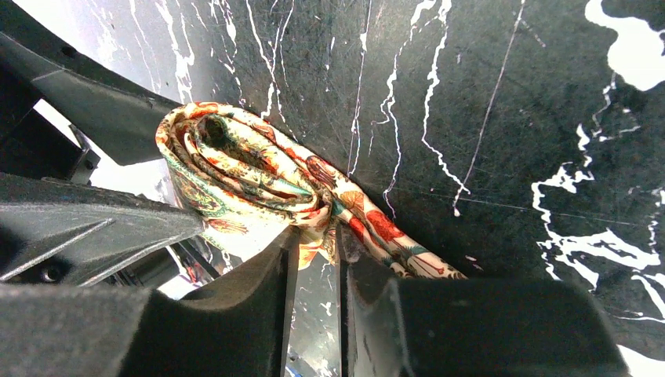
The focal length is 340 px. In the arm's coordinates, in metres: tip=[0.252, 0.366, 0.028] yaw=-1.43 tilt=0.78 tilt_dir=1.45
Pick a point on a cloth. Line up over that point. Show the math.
Cloth: pixel (250, 178)
Where the gripper would land: (315, 232)
Error right in the picture ≈ -0.027 m
Error up in the picture ≈ 0.021 m
Picture right, in the arm's axes = (cos(yaw), sin(yaw)) = (cos(-1.43), sin(-1.43)) = (0.140, -0.990)
Picture up, in the arm's axes = (-sin(yaw), cos(yaw)) = (0.990, 0.140)
Move = error right × picture right + error up × picture up = -0.027 × (0.140, -0.990) + 0.021 × (0.990, 0.140) = (0.017, 0.030) m
New position = tip + move = (0.252, 0.366) + (0.017, 0.030) = (0.269, 0.396) m
Length of the move = √(0.017² + 0.030²) = 0.034 m
Lined up to begin with (within 0.02 m)? 0.034 ≥ 0.02, so no
